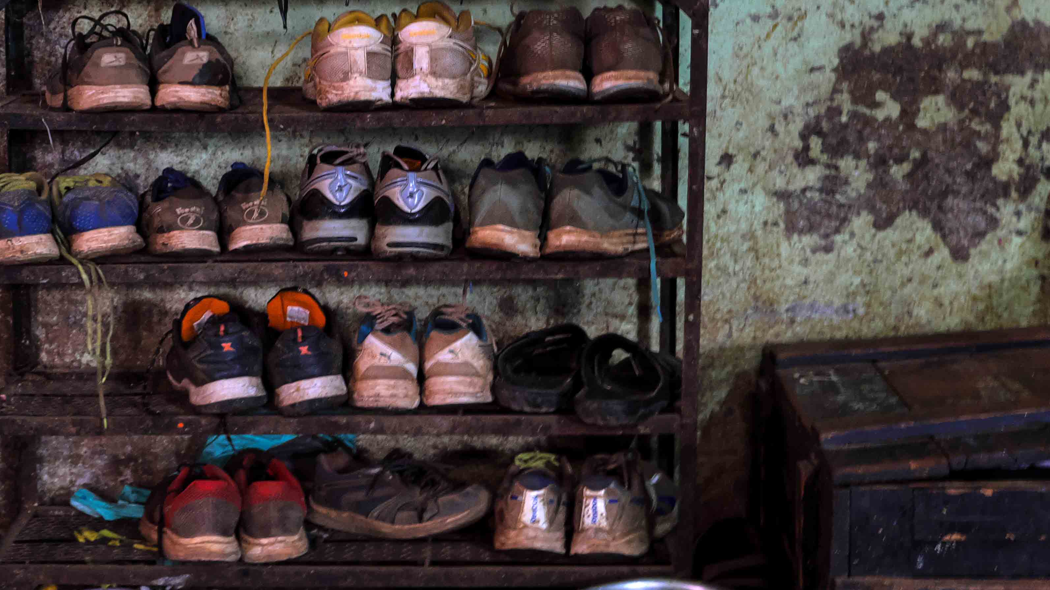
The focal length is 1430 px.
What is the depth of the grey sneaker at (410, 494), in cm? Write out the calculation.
Opposite edges: (308, 487), (490, 505)
Physical span parallel to the image plane ≈ 40.5 cm
Span in pixels = √((490 - 308)² + (505 - 487)²) = 183 px
Depth = focal length × physical span / span in pixels = 1430 × 40.5 / 183 = 316.5 cm
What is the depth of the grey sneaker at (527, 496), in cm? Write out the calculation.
Opposite edges: (532, 450), (532, 550)
Physical span parallel to the image plane ≈ 21.4 cm
Span in pixels = 550 - 450 = 100 px
Depth = focal length × physical span / span in pixels = 1430 × 21.4 / 100 = 306.0 cm
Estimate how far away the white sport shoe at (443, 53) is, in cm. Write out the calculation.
Opposite edges: (440, 1), (440, 105)
Physical span parallel to the image plane ≈ 21.7 cm
Span in pixels = 105 - 1 = 104 px
Depth = focal length × physical span / span in pixels = 1430 × 21.7 / 104 = 298.4 cm
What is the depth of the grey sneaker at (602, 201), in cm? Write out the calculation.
Opposite edges: (548, 205), (649, 205)
Physical span parallel to the image plane ≈ 21.4 cm
Span in pixels = 649 - 548 = 101 px
Depth = focal length × physical span / span in pixels = 1430 × 21.4 / 101 = 303.0 cm
